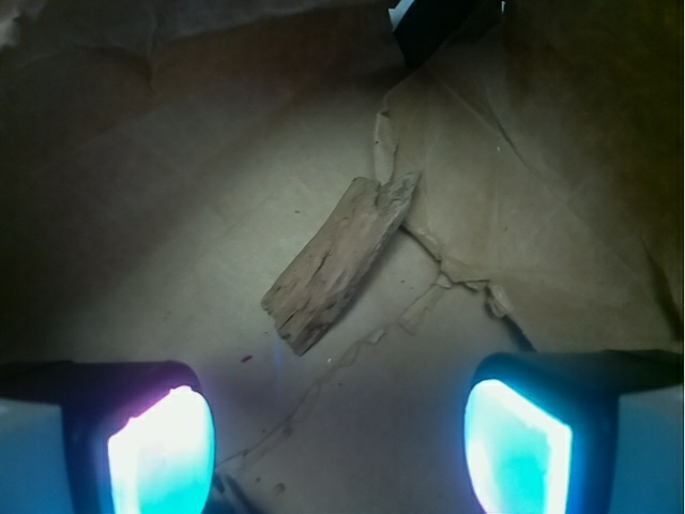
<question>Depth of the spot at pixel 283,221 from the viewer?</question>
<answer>12.7 cm</answer>
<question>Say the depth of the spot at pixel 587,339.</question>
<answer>12.5 cm</answer>
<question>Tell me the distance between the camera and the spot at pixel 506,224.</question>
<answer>13.1 cm</answer>
